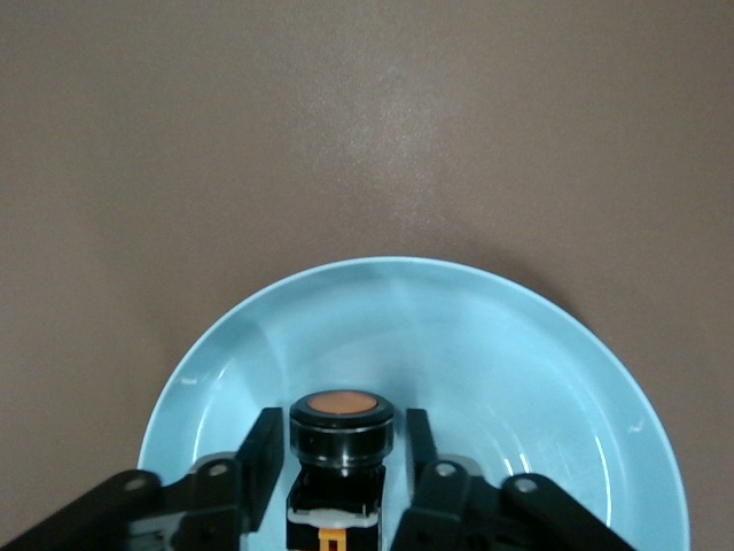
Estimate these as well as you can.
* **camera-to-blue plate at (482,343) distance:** 15.7 cm
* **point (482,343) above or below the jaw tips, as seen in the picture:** above
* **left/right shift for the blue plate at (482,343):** right 5.0 cm
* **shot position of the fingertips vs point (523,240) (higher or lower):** lower
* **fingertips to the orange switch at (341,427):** 3.5 cm
